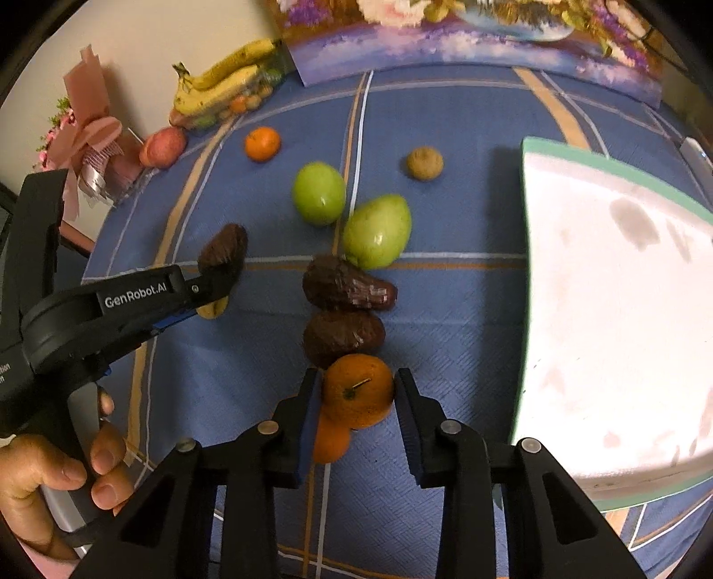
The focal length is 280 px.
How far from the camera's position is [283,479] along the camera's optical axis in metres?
0.062

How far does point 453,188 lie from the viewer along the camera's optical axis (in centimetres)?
17.5

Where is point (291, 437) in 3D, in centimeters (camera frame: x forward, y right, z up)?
(7.4, -1.9, -3.9)

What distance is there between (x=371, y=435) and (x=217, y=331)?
0.464 ft

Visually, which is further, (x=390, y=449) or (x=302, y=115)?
(x=302, y=115)

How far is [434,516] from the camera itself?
11.7 centimetres

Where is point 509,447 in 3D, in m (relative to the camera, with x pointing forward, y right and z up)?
(0.068, 0.049, -0.045)

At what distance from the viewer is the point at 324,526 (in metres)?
0.130

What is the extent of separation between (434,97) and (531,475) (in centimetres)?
30.6

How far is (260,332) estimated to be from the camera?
0.186 m

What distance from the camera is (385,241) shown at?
0.148 meters

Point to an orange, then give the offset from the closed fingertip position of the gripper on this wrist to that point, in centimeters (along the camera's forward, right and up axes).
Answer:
[358, 391], offset (-1.6, 0.1, 0.0)

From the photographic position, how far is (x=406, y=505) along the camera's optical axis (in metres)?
0.124

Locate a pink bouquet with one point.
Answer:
(89, 147)

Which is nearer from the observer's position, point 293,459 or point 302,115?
point 293,459

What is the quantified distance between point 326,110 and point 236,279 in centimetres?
21.4

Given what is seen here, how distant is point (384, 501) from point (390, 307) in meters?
0.116

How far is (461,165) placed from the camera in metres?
0.178

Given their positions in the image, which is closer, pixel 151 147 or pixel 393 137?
pixel 393 137
